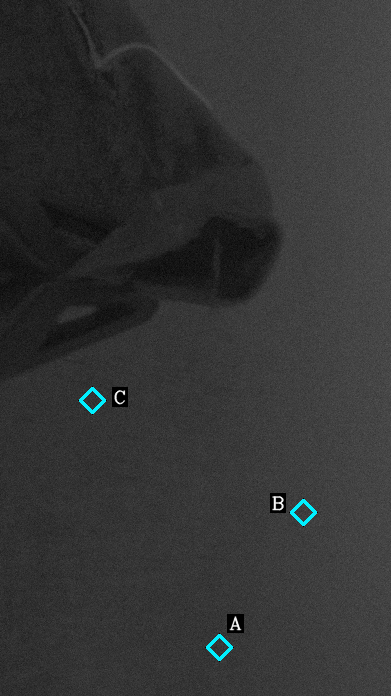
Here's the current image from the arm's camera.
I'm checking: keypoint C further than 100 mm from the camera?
yes
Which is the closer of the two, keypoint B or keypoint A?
keypoint A
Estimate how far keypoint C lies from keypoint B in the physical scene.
~296 mm
